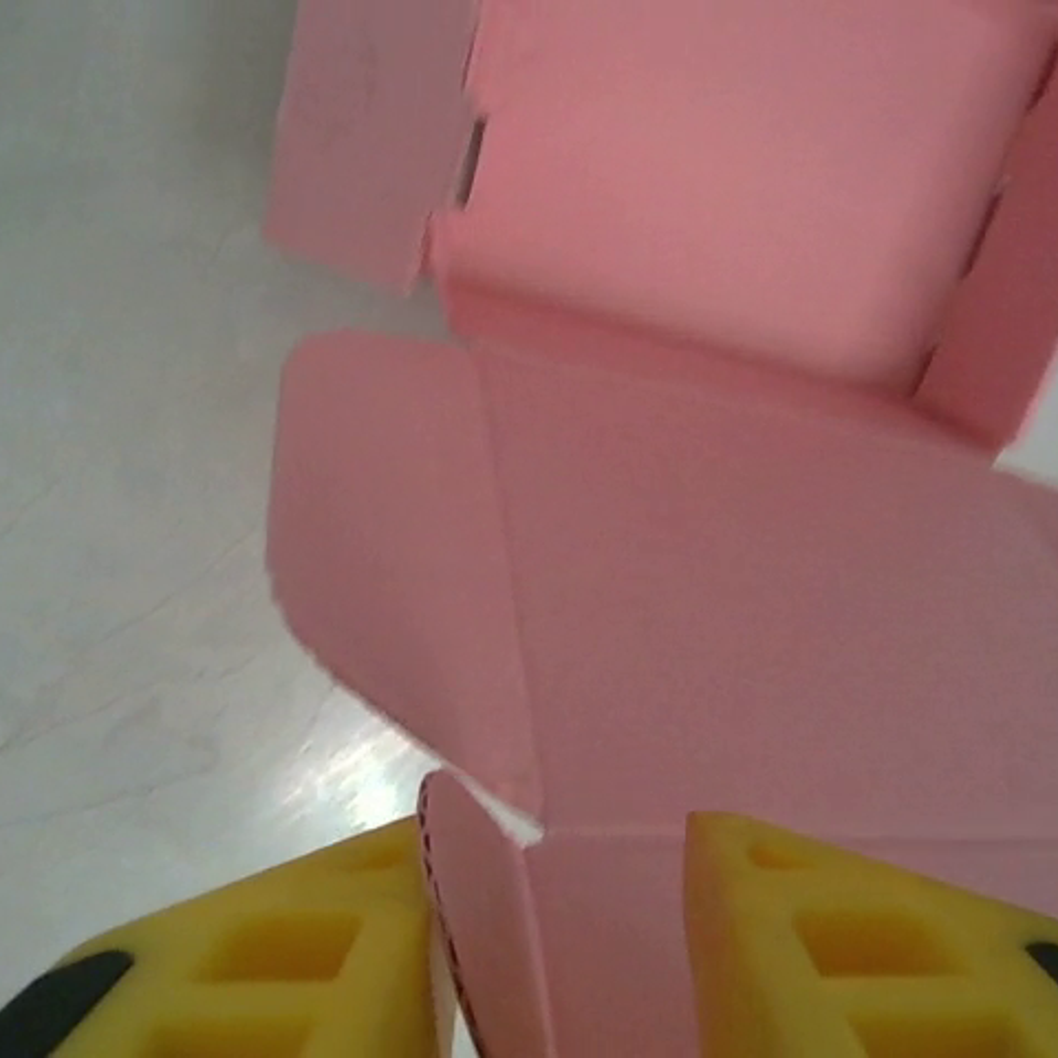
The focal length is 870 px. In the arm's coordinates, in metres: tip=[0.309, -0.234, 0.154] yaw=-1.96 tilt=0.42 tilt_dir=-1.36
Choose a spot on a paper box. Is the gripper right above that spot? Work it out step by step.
Paper box: pixel (871, 192)
Spot straight below the gripper: (384, 563)
Error right in the image: about 0.130 m
Error up in the image: about 0.092 m
Image right, in the arm's axes = (cos(yaw), sin(yaw)) = (cos(-1.96), sin(-1.96)) = (-0.379, -0.925)
Image up, in the arm's axes = (-sin(yaw), cos(yaw)) = (0.925, -0.379)
Move = error right * image right + error up * image up = 0.130 * (-0.379, -0.925) + 0.092 * (0.925, -0.379) = (0.036, -0.155) m
New position = tip + move = (0.309, -0.234) + (0.036, -0.155) = (0.345, -0.389) m
Length of the move = sqrt(0.036^2 + (-0.155)^2) = 0.159 m
Lined up (within 0.02 m)? 0.159 >= 0.02, so no
